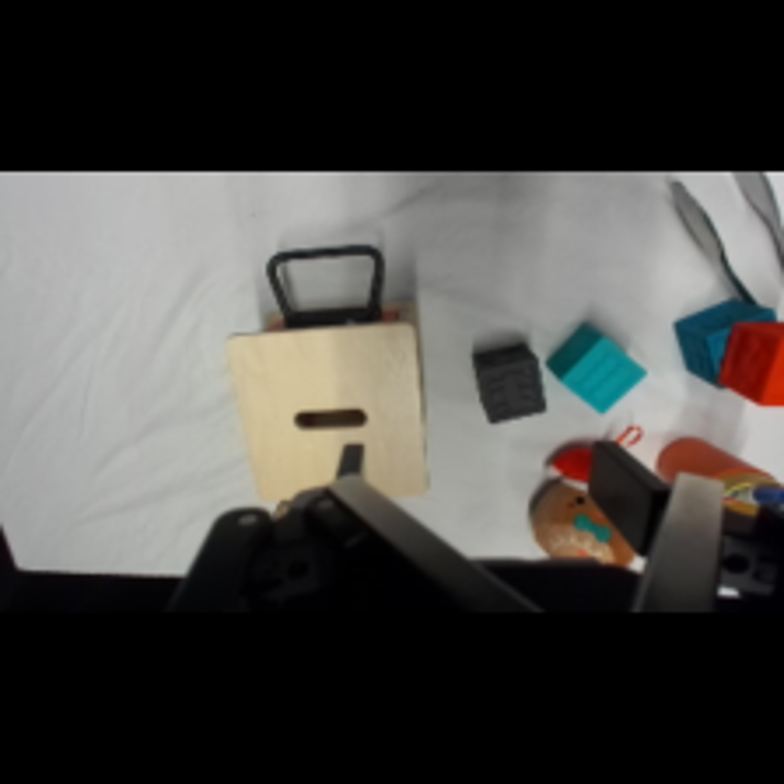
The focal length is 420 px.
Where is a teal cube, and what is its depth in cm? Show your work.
Pixel: (596, 365)
Opposite edges: (566, 340), (620, 394)
Apparent size = sqrt((620 - 566)^2 + (394 - 340)^2) = 76 px
Actual size: about 7.3 cm
Depth = focal length * actual size / apparent size = 420 * 7.3 / 76 = 40.3 cm
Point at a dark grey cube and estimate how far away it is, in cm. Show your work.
Pixel: (509, 379)
Opposite edges: (477, 386), (538, 371)
Apparent size = sqrt((538 - 477)^2 + (386 - 371)^2) = 63 px
Actual size: about 5.8 cm
Depth = focal length * actual size / apparent size = 420 * 5.8 / 63 = 38.7 cm
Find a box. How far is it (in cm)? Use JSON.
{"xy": [330, 411], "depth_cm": 38.8}
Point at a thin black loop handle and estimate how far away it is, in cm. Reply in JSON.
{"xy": [323, 285], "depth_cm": 42.6}
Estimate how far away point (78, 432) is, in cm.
49.9
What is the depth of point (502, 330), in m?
0.435
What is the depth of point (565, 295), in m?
0.420
